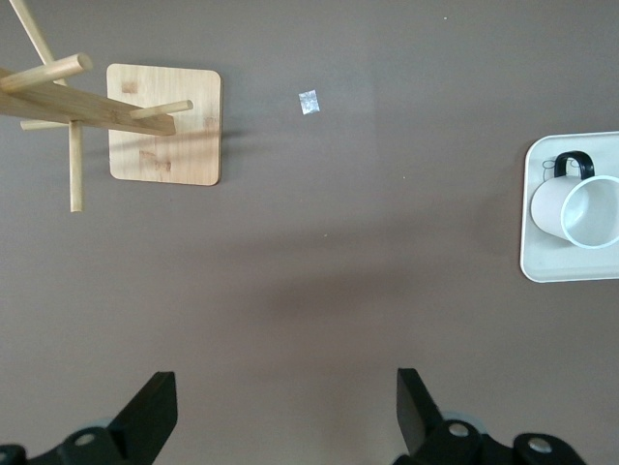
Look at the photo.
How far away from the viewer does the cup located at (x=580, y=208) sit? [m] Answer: Approx. 0.541m.
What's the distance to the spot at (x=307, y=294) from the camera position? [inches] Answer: Approx. 23.1in.
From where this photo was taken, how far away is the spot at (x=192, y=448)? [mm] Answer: Approx. 644mm.
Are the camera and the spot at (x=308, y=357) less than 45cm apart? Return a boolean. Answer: False
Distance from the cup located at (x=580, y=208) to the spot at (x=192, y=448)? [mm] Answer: Approx. 730mm.
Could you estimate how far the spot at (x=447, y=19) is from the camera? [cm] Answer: Approx. 50.6cm.
